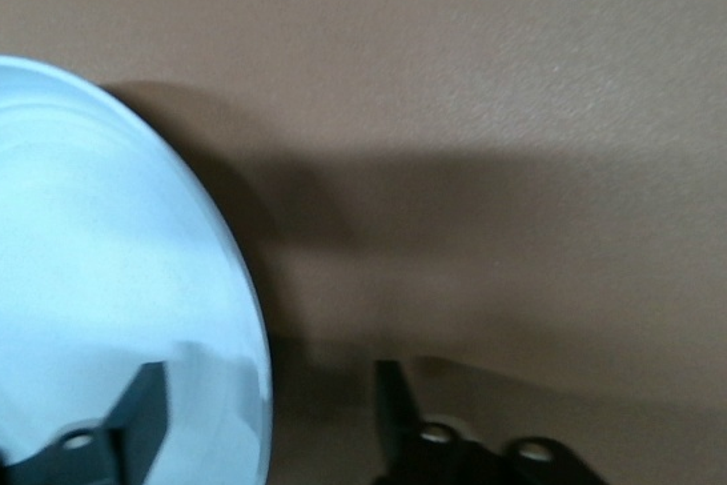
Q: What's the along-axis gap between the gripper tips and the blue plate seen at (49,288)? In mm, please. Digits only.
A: 40
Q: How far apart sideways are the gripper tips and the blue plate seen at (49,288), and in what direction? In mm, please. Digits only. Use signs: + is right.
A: -88
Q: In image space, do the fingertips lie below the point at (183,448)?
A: no
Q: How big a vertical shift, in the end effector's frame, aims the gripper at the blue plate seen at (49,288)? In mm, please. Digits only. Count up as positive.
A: 19
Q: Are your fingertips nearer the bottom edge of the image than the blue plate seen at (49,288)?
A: yes
